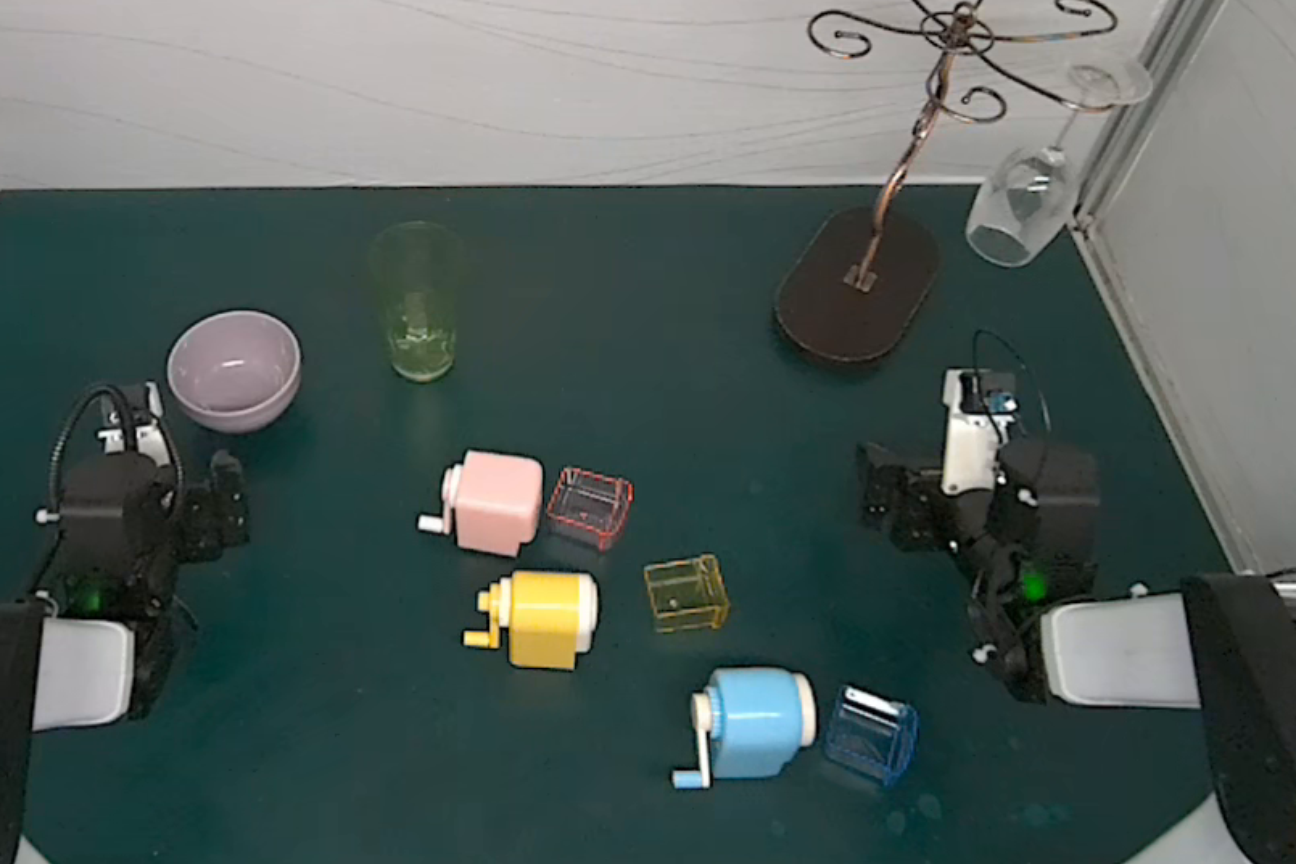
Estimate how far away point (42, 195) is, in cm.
125.1
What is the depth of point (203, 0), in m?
1.10
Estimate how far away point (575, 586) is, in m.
0.87
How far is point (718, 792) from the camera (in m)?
0.84
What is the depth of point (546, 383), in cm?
111.6
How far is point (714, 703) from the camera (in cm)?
82.3
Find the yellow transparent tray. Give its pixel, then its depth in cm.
(696, 588), 96.6 cm
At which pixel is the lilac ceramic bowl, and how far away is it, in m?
(237, 369), 1.047 m
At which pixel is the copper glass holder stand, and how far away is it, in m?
(865, 279), 1.144 m
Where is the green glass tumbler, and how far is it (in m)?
(420, 301), 1.015 m
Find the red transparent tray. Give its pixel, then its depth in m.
(594, 515), 0.995 m
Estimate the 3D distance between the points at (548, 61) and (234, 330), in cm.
42.4
